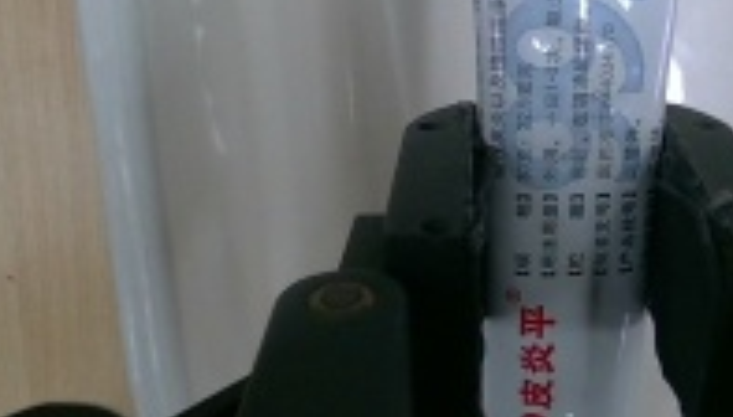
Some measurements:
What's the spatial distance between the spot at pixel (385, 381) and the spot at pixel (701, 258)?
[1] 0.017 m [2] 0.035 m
[2] 0.035 m
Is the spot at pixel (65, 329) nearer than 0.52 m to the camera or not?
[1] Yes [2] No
[1] Yes
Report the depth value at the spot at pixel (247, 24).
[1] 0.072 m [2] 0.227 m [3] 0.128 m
[2] 0.227 m
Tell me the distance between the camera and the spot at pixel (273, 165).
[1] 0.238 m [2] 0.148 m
[1] 0.238 m
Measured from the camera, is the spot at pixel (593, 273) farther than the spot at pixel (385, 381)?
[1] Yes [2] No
[1] Yes
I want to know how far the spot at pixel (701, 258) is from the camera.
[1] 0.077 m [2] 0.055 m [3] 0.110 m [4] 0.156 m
[1] 0.077 m
